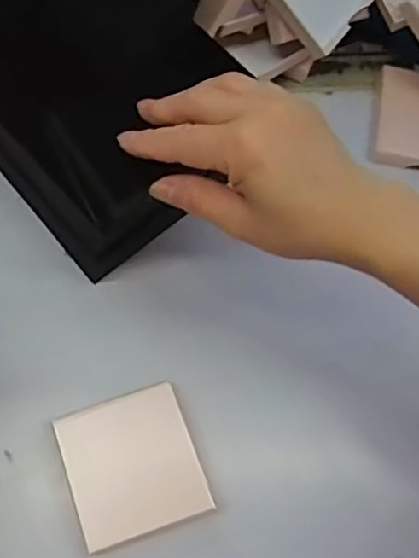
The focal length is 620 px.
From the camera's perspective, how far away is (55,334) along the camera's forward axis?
40.5 cm

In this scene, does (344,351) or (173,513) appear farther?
(344,351)

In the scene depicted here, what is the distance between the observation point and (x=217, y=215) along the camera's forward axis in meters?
0.31

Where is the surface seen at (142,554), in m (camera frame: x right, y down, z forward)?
(-0.042, 0.162, 0.376)

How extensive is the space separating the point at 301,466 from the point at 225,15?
12.01 inches

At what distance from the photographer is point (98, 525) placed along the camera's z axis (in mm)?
360

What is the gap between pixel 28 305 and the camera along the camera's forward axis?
40.7cm

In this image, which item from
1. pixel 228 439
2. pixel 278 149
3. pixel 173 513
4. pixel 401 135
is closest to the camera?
pixel 278 149

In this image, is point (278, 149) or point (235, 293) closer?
point (278, 149)

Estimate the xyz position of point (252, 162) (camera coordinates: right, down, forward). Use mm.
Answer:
(18, -53, 283)

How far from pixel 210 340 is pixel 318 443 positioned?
9.4 centimetres

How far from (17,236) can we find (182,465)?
0.614ft

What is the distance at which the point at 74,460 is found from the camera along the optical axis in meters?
0.37

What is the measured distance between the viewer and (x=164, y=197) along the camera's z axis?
0.32 m

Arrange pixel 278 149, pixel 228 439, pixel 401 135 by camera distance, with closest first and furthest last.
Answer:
pixel 278 149 → pixel 228 439 → pixel 401 135

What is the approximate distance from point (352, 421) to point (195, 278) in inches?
5.43

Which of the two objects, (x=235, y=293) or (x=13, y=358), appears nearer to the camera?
(x=13, y=358)

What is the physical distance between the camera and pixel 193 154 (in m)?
0.30

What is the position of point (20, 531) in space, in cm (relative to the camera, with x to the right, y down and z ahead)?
(-11.4, 15.1, 36.9)

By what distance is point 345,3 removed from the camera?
0.44 metres

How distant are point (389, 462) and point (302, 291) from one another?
121 mm

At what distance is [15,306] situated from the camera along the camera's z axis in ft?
1.33

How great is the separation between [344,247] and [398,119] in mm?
229
